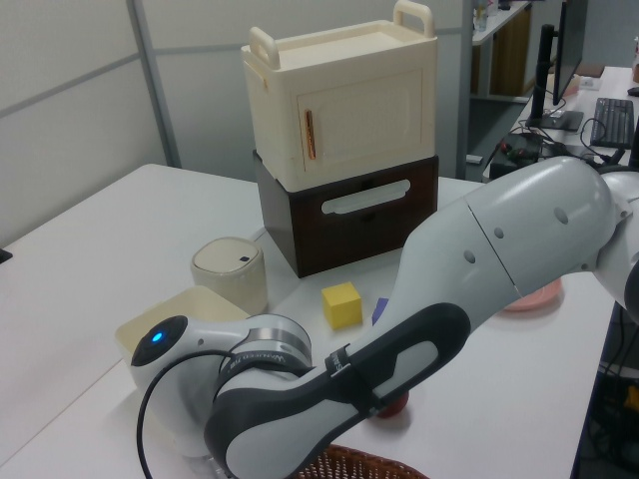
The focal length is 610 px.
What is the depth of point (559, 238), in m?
0.516
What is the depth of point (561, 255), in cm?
52.4
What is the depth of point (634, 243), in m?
0.524
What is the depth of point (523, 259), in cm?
52.1
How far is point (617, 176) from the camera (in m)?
0.597
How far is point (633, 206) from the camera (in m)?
0.550
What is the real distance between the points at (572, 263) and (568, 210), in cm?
5.4
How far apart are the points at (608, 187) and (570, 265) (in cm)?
10.1
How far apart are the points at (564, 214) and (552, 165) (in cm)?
5.0
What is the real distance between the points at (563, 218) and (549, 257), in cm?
3.6
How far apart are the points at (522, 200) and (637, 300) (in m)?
0.127
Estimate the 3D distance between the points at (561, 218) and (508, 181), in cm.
5.8
